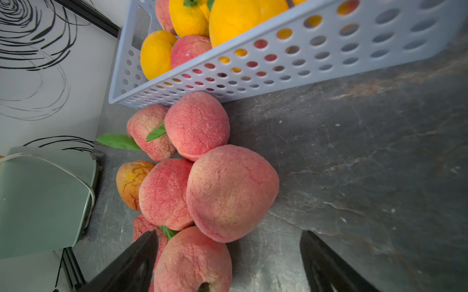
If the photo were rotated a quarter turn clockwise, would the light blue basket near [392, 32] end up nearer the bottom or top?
Bottom
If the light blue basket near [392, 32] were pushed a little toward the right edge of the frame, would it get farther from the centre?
Yes
